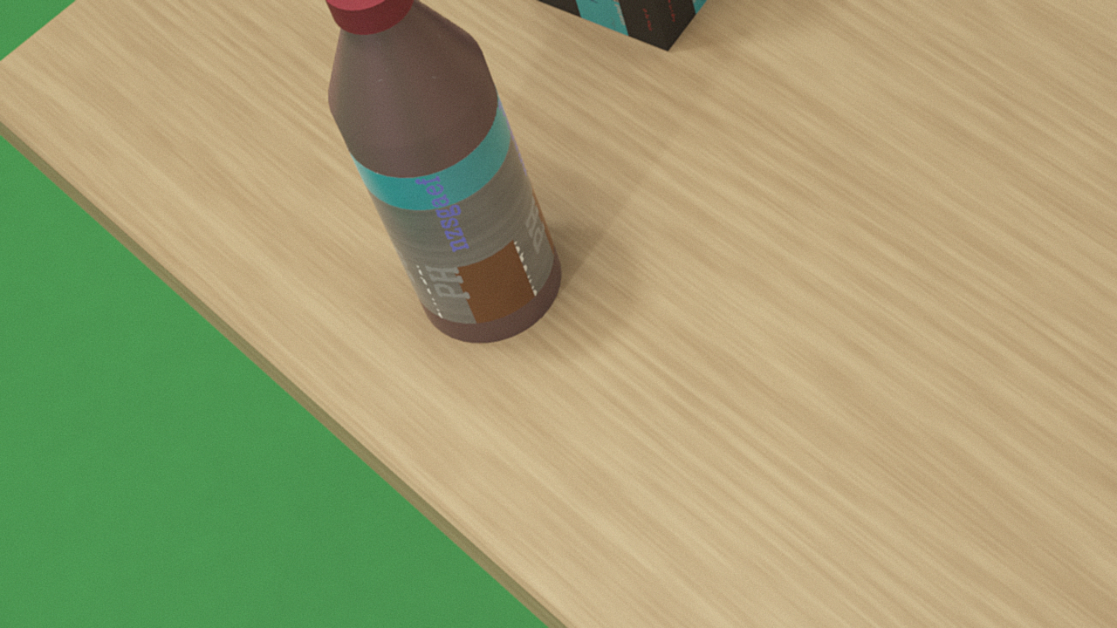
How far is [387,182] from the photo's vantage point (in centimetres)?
84.6

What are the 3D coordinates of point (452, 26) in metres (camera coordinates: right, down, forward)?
(-0.038, -0.103, 0.829)

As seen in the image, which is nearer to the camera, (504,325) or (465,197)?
(465,197)

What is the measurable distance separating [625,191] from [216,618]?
1.119 m

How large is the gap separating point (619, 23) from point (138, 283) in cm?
128.4

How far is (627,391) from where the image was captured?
0.903 m

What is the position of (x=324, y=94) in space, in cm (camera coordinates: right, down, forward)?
(-10.4, -9.7, 102.2)

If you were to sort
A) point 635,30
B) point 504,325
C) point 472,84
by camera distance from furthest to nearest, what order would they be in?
point 635,30, point 504,325, point 472,84

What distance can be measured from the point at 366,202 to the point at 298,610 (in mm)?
1041

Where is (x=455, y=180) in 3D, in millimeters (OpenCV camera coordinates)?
(-38, -49, 844)

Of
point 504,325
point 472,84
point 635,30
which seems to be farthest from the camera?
point 635,30

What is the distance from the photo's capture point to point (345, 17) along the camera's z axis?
79.0 cm

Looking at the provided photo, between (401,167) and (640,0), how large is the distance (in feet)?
0.602

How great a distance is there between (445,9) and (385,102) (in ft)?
0.753

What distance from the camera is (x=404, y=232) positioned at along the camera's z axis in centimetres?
87.4

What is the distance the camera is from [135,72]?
105.4 cm

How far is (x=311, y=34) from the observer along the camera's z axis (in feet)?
3.425

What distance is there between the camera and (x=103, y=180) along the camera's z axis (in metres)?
1.022

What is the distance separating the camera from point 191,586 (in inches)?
78.98

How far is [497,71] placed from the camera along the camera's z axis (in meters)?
1.008

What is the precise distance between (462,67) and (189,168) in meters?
0.232
